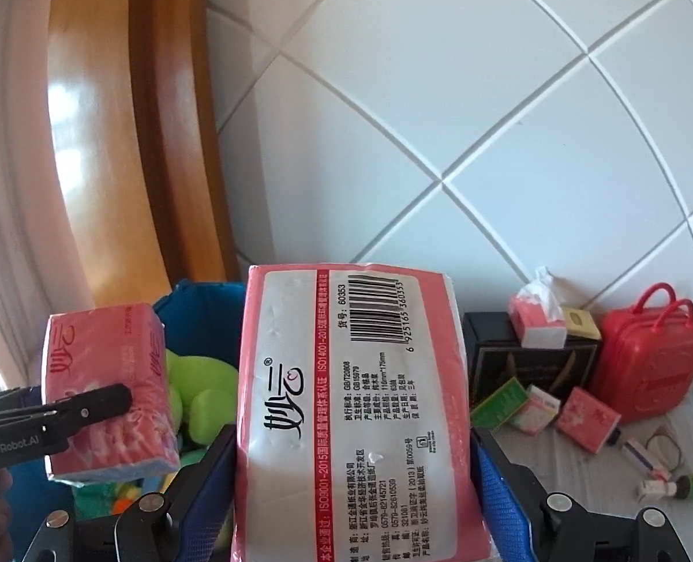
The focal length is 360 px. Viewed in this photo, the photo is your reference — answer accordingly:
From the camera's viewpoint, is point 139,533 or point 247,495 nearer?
point 139,533

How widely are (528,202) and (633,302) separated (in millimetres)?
358

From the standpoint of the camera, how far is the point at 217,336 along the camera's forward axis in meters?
0.660

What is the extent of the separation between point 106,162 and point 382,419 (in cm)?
74.1

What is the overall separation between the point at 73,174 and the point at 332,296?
797 millimetres

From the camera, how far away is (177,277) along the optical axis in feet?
2.244

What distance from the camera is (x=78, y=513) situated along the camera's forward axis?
11.04 inches

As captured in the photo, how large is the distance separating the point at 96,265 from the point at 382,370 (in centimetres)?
81.4

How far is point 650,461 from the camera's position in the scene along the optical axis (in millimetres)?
433

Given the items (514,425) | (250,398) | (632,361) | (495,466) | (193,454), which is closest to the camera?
(495,466)

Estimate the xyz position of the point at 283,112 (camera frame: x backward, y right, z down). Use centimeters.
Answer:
(-63.5, -12.3, -33.3)

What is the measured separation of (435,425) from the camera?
0.098m

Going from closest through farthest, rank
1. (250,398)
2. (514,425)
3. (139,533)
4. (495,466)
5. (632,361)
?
1. (139,533)
2. (495,466)
3. (250,398)
4. (632,361)
5. (514,425)

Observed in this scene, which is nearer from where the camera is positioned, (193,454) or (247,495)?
(247,495)

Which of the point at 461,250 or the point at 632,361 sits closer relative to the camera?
the point at 632,361

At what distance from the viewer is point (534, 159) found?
0.581 m

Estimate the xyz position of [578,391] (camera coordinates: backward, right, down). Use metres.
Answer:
(-0.557, 0.451, 0.197)

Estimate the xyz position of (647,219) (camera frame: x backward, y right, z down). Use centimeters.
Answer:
(-54.6, 62.8, -16.2)

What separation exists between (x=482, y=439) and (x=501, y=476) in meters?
0.018

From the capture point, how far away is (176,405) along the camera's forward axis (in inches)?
14.83

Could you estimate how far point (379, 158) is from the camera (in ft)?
2.120

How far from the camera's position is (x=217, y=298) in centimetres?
65.2

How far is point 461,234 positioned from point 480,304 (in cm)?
16.0
